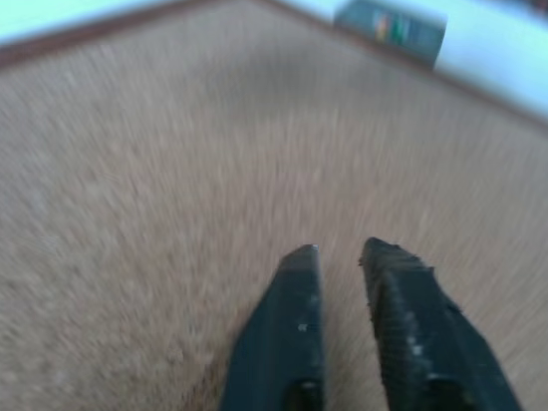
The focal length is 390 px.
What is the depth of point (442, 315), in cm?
6.7
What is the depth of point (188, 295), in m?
0.119
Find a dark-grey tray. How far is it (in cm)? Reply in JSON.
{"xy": [391, 26], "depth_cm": 35.3}
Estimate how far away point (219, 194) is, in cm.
15.1
